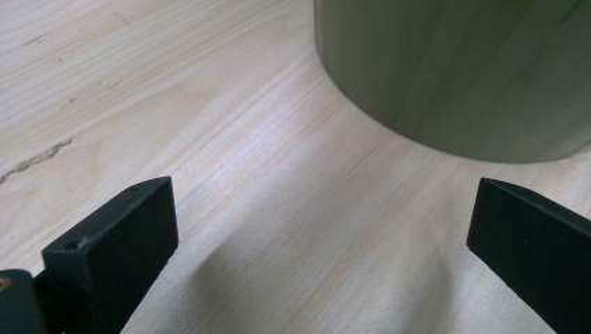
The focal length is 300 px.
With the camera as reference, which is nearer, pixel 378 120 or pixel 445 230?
pixel 445 230

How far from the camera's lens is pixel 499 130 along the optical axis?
0.356ft

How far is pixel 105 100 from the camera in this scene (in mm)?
147

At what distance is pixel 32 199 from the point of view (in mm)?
120

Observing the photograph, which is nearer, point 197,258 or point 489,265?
point 489,265

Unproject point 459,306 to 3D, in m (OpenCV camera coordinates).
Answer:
(0.055, 0.047, 0.102)

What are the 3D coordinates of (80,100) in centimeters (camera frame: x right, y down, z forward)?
(-10.5, -3.2, 14.6)

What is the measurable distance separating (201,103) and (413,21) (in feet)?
0.325

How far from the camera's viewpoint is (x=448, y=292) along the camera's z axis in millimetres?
104

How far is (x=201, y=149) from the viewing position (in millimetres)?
133

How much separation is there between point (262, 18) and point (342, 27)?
0.079 metres

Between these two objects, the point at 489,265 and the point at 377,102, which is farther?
the point at 377,102

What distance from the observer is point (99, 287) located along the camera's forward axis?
5.7cm

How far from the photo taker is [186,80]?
0.504ft

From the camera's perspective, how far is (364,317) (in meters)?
0.100

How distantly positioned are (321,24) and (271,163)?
69mm

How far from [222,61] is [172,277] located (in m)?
0.110
